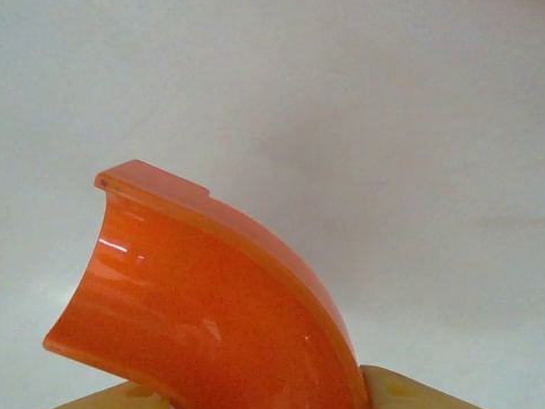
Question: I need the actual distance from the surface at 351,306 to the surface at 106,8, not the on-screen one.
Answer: ~13.1 cm.

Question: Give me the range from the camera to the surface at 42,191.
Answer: ~15.7 cm.

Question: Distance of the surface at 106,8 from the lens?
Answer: ~15.1 cm.

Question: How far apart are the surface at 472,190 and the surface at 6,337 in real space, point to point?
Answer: ~17.7 cm.

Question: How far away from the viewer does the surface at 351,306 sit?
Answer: ~15.8 cm.

